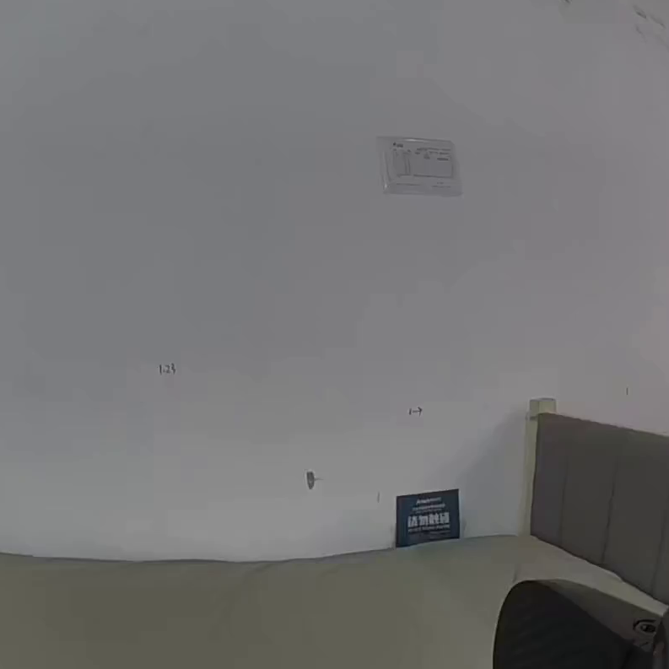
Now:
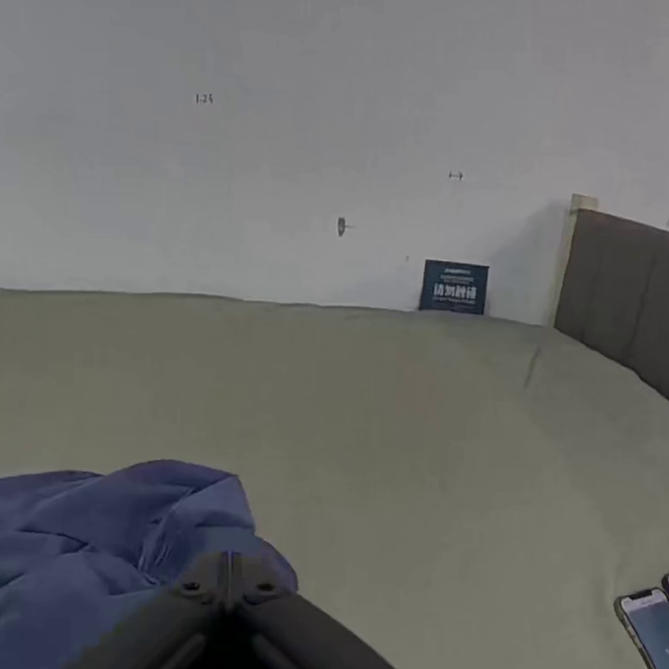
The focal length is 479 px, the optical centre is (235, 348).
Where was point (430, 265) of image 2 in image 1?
[401, 500]
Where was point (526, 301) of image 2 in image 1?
[499, 516]
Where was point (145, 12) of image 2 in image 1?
[106, 282]
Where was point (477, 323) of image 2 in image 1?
[455, 548]
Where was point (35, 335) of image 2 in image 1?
[20, 619]
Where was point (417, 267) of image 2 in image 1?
[388, 505]
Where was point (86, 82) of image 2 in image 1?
[53, 352]
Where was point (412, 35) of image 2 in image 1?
[359, 281]
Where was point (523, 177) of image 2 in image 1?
[480, 397]
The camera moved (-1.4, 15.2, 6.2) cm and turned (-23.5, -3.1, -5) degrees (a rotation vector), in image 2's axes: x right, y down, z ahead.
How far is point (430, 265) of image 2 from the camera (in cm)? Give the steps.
Same point in image 1: (401, 500)
Lens distortion: too large to triangulate
Depth ≈ 111.2 cm
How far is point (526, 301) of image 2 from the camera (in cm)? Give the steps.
Same point in image 1: (499, 516)
Lens distortion: too large to triangulate
Depth ≈ 112.5 cm
